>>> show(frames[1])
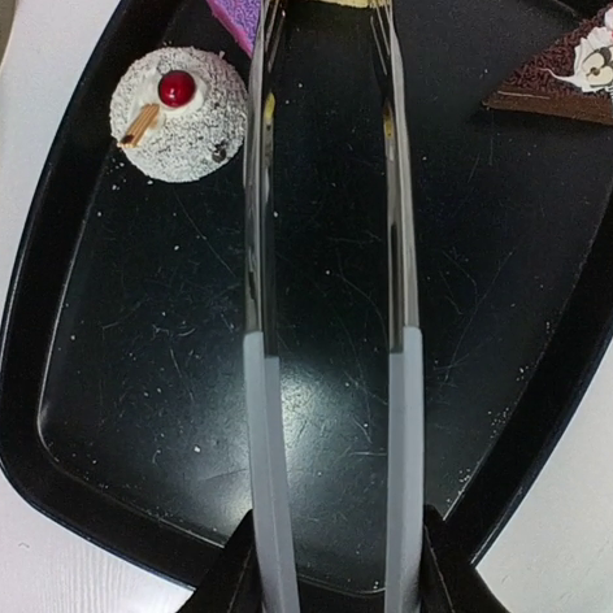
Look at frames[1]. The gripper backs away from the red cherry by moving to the right.
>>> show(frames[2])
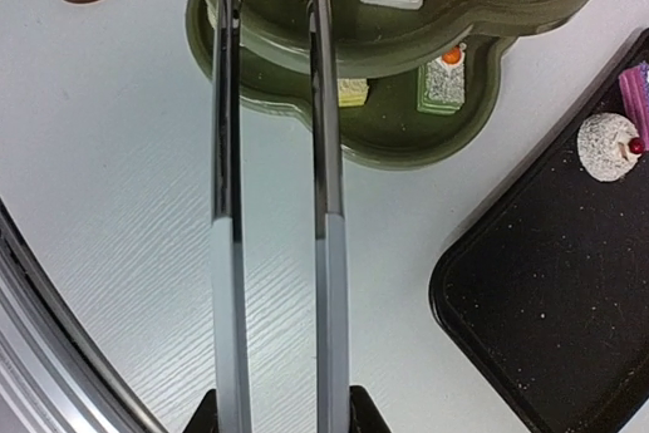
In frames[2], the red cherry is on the right.
